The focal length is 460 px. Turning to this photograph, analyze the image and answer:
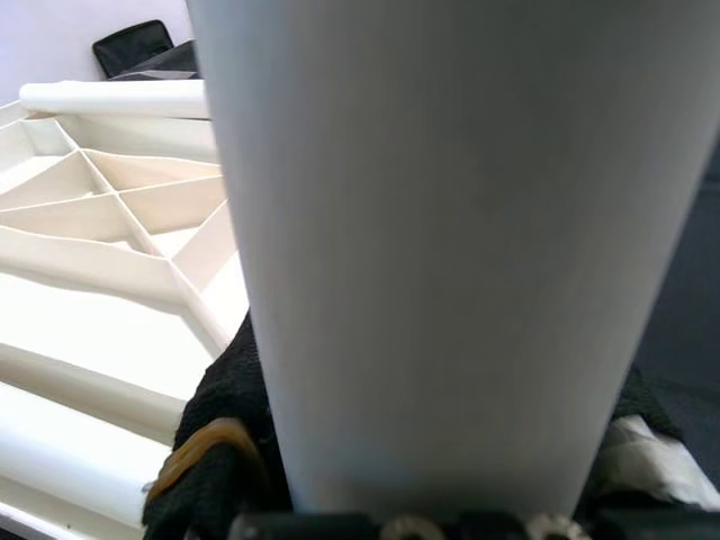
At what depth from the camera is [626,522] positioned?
5.5cm

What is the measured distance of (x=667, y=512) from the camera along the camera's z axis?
0.056m

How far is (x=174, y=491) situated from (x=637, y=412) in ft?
0.210

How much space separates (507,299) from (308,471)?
3.5cm

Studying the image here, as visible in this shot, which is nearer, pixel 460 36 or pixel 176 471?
pixel 460 36

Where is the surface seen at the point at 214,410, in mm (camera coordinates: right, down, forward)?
(-20, 20, 63)

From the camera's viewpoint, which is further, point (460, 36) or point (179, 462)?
point (179, 462)

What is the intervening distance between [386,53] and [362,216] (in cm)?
1.6

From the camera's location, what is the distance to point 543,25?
0.123ft

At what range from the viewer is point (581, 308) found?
0.051 m

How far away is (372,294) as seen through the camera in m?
0.051

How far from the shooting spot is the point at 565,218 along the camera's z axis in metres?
0.045

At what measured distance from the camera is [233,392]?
0.064 metres

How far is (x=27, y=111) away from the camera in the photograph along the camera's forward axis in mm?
410

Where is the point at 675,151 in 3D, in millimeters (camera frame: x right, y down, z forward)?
(31, -11, 45)

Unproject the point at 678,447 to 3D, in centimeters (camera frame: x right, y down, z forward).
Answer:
(4.3, 2.5, 6.2)

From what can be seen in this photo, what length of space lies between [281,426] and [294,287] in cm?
2.0

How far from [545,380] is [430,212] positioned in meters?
0.027

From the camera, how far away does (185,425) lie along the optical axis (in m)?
0.063

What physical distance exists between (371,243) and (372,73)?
0.055ft
